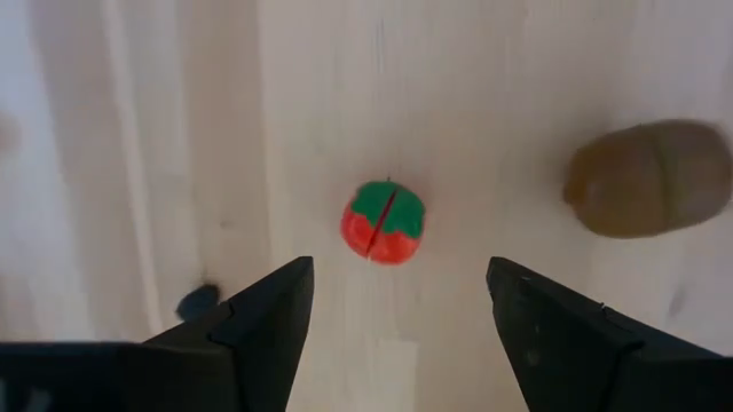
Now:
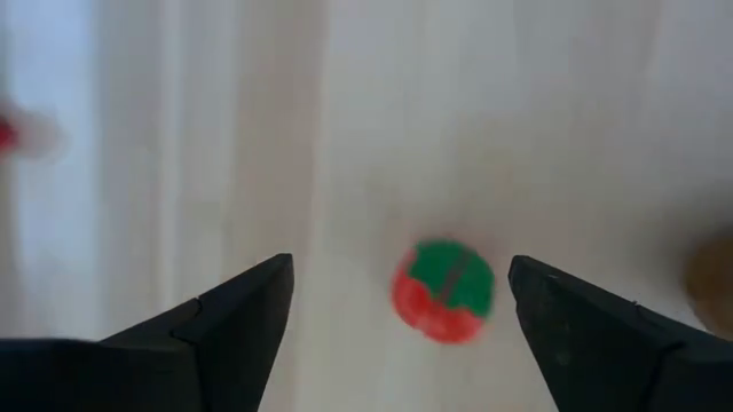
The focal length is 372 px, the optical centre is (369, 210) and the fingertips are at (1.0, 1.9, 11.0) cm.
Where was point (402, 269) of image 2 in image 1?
[347, 206]
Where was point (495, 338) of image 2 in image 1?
[432, 257]
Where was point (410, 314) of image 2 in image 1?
[358, 243]
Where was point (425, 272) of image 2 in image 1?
[365, 207]
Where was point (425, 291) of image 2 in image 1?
[368, 222]
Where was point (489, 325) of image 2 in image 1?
[423, 243]
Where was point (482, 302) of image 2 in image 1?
[416, 227]
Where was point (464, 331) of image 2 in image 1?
[404, 252]
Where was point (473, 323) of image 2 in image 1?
[410, 244]
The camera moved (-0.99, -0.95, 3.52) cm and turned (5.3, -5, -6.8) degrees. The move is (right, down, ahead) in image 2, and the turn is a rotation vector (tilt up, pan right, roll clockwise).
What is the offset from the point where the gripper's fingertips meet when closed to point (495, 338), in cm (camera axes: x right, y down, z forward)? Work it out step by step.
In image 1: (432, 257)
Lens distortion: small
With the camera's turn undone = (432, 257) rotated by (-5.3, 5, 6.8) degrees = (459, 303)
Disparity in x = 459 − 495 = -36 px
Pixels from centre = 459 − 369 = 90 px
Depth = (focal length × move right − pixels from centre × move ahead) ÷ disparity = (372 × (-0.99) − 90 × 3.52) ÷ (-36) = (-368.28 − 316.8) ÷ (-36) = -685.08 ÷ (-36) = 19.0 cm
Right of the camera = (x − centre x) × depth ÷ focal length = (495 − 369) × 19.0 ÷ 372 = 6.4 cm
Down from the camera = (y − centre y) × depth ÷ focal length = (338 − 210) × 19.0 ÷ 372 = 6.5 cm
From the fingertips = (right, down, depth) − fingertips = (6.4, 6.5, 19.0) − (1.0, 1.9, 11.0) = (5.4, 4.6, 8.0) cm
If I closed now, would that point be between the fingertips? no
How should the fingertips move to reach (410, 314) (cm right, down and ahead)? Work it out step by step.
In image 1: (358, 243)
Lens distortion: small
With the camera's turn undone = (358, 243) rotated by (-5.3, 5, 6.8) degrees = (385, 278)
Disparity in y = 278 − 314 = -36 px
Pixels from centre = 278 − 210 = 68 px
Depth = (focal length × move down − pixels from centre × move ahead) ÷ disparity = (372 × (-0.95) − 68 × 3.52) ÷ (-36) = (-353.4 − 239.36) ÷ (-36) = -592.76 ÷ (-36) = 16.5 cm
Right of the camera = (x − centre x) × depth ÷ focal length = (410 − 369) × 16.5 ÷ 372 = 1.8 cm
Down from the camera = (y − centre y) × depth ÷ focal length = (314 − 210) × 16.5 ÷ 372 = 4.6 cm
From the fingertips = (right, down, depth) − fingertips = (1.8, 4.6, 16.5) − (1.0, 1.9, 11.0) = (0.8, 2.7, 5.5) cm
If I closed now, would that point be between the fingertips? no
